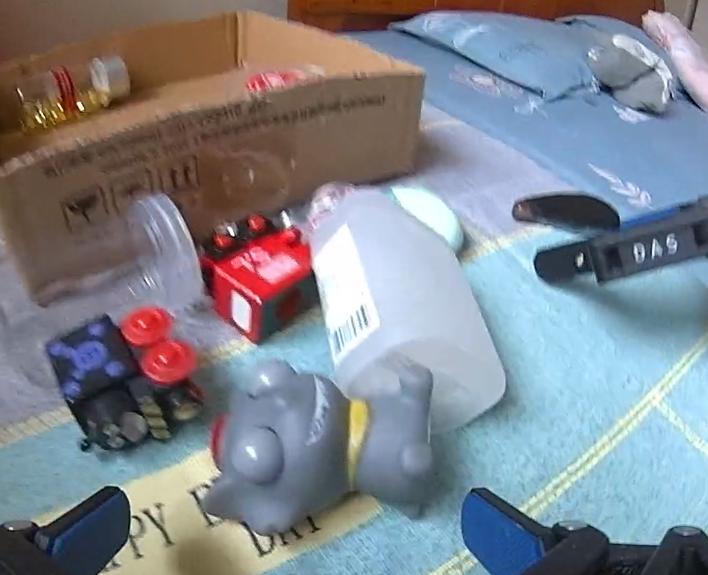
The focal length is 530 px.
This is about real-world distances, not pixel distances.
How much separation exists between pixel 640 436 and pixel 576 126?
0.771 m

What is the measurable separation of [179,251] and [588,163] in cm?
68.6

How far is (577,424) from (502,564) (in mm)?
120

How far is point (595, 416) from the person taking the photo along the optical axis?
21.3 centimetres

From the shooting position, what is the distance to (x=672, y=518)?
17.4 centimetres

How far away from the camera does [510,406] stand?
212 mm

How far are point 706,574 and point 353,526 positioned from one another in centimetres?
11.9

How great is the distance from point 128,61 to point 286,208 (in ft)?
0.792

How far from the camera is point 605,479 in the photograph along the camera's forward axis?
0.188m

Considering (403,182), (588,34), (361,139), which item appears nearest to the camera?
(361,139)

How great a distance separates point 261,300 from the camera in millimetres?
207

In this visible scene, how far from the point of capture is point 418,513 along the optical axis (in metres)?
0.167

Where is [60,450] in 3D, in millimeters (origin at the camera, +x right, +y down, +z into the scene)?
(-111, 59, 170)

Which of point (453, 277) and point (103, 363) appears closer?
point (103, 363)

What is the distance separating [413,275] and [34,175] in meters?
0.158

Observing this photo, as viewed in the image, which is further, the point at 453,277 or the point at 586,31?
the point at 586,31

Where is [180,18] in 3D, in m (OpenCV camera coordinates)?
(-0.369, -0.627, 1.045)

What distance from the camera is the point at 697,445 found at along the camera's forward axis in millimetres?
205

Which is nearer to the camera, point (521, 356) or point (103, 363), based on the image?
point (103, 363)

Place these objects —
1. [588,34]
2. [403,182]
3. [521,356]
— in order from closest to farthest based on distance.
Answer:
[521,356]
[403,182]
[588,34]

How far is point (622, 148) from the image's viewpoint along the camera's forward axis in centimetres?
80.5

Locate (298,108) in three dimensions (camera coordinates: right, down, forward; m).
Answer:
(-0.027, -0.093, 0.261)

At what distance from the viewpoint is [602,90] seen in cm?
105.0
